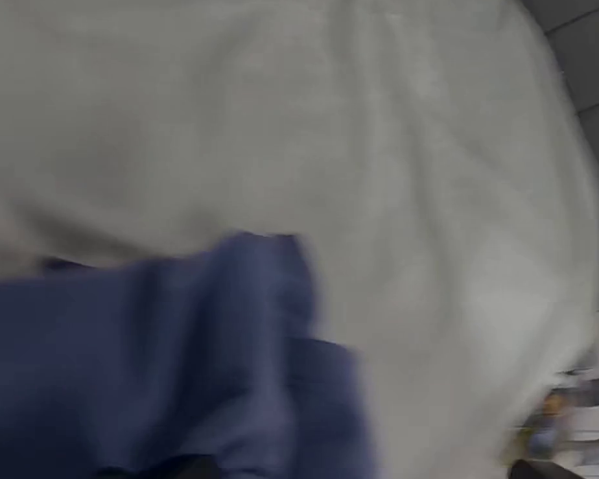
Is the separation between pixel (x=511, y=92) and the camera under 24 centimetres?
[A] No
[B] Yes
[A]

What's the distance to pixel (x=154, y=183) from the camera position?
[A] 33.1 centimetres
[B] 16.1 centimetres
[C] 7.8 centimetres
[B]

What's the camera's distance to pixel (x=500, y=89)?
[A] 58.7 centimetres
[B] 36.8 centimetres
[B]

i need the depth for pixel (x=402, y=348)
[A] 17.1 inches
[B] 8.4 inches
[B]

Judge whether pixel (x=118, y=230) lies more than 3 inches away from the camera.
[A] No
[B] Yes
[B]

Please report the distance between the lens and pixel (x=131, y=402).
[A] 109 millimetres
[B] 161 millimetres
[A]

